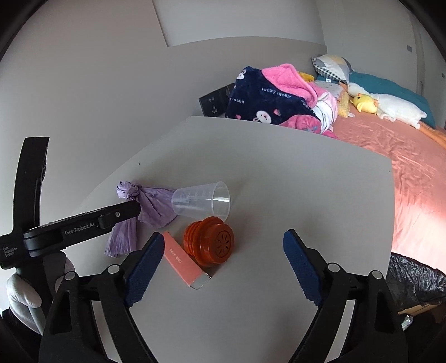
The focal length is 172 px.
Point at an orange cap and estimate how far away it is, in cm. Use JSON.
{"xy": [211, 240], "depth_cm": 12.9}
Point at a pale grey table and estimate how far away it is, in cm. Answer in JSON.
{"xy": [279, 173], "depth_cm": 21.8}
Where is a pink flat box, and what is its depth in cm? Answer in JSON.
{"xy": [184, 262], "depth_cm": 13.9}
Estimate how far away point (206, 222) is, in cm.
14.0
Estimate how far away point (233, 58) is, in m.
0.486
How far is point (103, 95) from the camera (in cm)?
26.0
